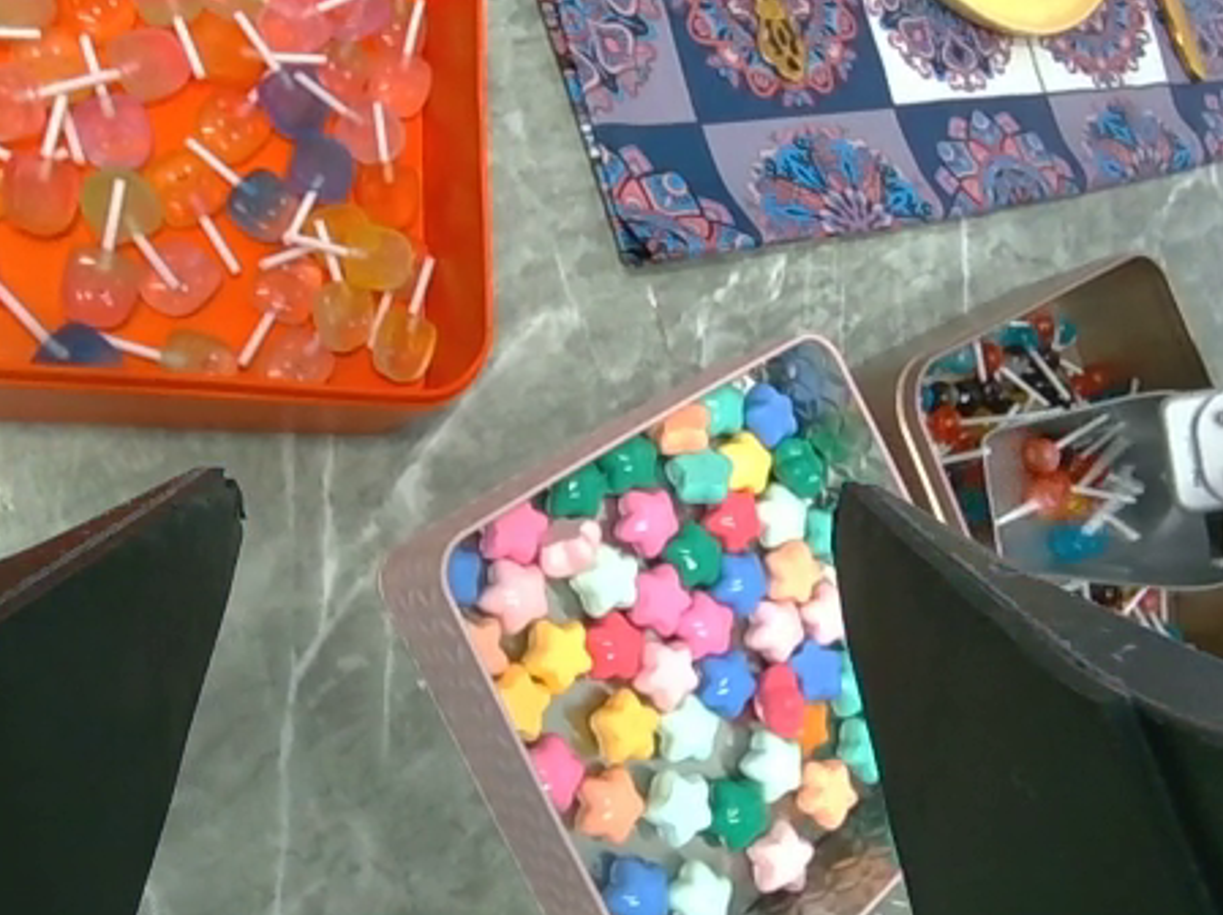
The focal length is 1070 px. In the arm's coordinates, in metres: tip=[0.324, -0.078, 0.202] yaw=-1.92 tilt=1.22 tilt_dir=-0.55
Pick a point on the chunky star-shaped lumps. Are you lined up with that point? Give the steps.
Chunky star-shaped lumps: pixel (663, 665)
Going straight down, the gripper lands at: (249, 594)
Gap right in the image ≈ 0.133 m
Gap up in the image ≈ -0.018 m
Image right, in the arm's axes = (cos(yaw), sin(yaw)) = (cos(-1.92), sin(-1.92)) = (-0.342, -0.940)
Image up, in the arm's axes = (-sin(yaw), cos(yaw)) = (0.940, -0.342)
Move = gap right × image right + gap up × image up = 0.133 × (-0.342, -0.940) + (-0.018) × (0.940, -0.342) = (-0.062, -0.119) m
New position = tip + move = (0.324, -0.078) + (-0.062, -0.119) = (0.262, -0.197) m
Length of the move = √((-0.062)² + (-0.119)²) = 0.134 m
Lined up (within 0.02 m)? 0.134 ≥ 0.02, so no
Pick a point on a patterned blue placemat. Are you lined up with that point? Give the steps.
Patterned blue placemat: pixel (799, 126)
Going straight down, the gripper lands at: (249, 594)
Gap right in the image ≈ 0.210 m
Gap up in the image ≈ 0.209 m
Image right, in the arm's axes = (cos(yaw), sin(yaw)) = (cos(-1.92), sin(-1.92)) = (-0.342, -0.940)
Image up, in the arm's axes = (-sin(yaw), cos(yaw)) = (0.940, -0.342)
Move = gap right × image right + gap up × image up = 0.210 × (-0.342, -0.940) + 0.209 × (0.940, -0.342) = (0.125, -0.269) m
New position = tip + move = (0.324, -0.078) + (0.125, -0.269) = (0.449, -0.347) m
Length of the move = √(0.125² + (-0.269)²) = 0.297 m
Lined up (within 0.02 m)? 0.297 ≥ 0.02, so no
